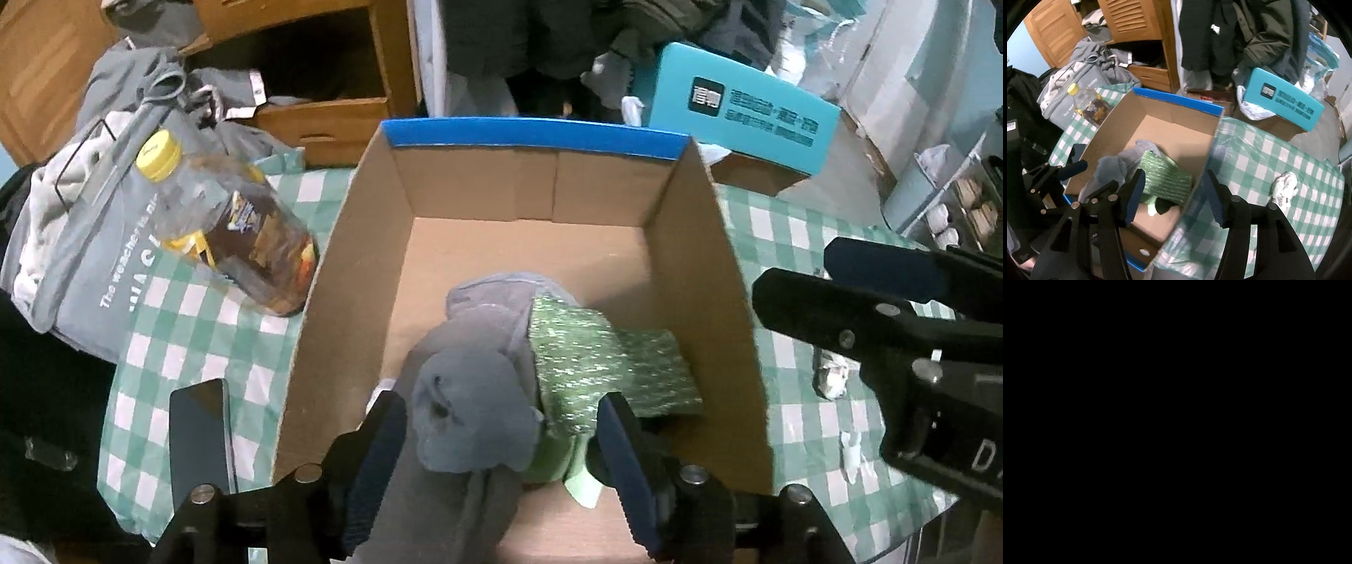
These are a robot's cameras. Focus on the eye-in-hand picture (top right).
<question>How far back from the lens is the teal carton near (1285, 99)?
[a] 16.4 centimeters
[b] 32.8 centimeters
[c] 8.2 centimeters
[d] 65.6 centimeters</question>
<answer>b</answer>
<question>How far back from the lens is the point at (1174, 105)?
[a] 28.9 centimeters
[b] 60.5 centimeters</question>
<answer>a</answer>
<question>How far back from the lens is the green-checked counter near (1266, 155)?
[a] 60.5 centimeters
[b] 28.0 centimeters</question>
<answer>b</answer>
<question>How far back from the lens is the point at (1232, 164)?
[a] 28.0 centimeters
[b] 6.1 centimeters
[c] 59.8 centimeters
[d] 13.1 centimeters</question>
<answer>a</answer>
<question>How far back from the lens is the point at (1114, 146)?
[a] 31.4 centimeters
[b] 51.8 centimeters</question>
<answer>a</answer>
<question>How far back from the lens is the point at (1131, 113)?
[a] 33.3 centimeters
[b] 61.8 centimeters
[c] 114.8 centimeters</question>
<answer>a</answer>
